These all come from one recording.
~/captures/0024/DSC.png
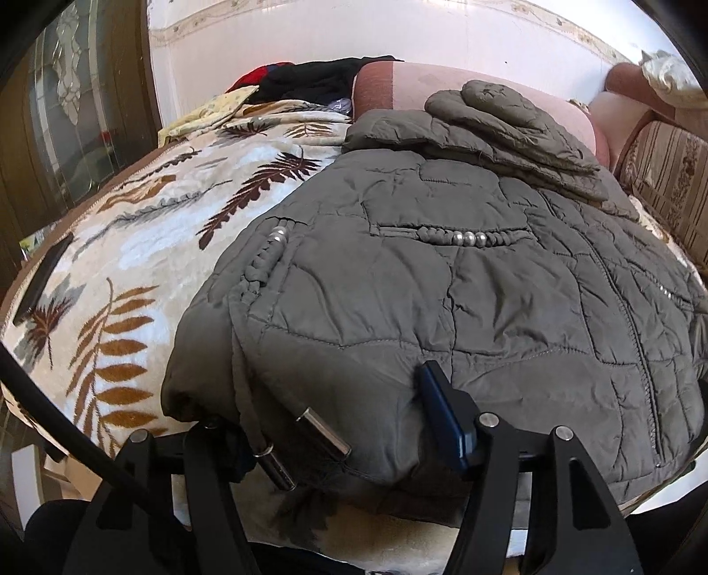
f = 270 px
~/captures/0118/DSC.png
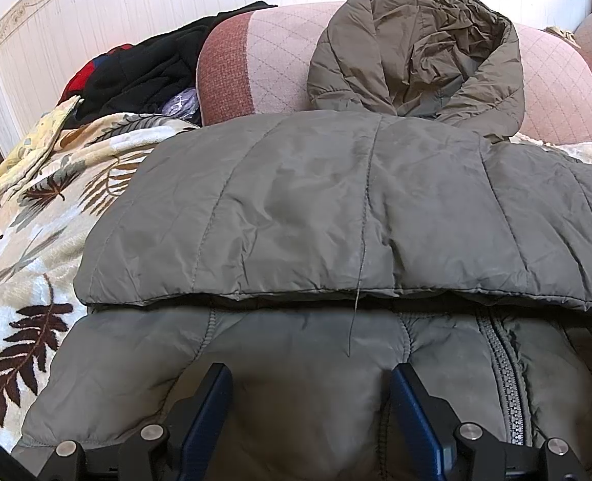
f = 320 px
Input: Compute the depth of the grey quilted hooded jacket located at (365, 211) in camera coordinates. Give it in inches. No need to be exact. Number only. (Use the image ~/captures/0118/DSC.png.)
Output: 5
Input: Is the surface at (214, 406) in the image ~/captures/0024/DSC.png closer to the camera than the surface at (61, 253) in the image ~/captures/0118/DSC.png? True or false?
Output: true
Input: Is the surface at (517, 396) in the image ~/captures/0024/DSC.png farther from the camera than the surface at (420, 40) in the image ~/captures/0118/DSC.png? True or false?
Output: false
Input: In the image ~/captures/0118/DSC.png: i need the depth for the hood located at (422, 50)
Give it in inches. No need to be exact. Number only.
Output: 13
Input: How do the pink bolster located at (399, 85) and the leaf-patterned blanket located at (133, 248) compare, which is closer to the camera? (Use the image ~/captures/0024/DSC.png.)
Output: leaf-patterned blanket
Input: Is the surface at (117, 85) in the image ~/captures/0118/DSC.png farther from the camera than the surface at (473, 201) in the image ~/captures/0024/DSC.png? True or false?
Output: true
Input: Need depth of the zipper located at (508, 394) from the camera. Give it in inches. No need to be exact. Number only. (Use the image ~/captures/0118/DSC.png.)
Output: 4
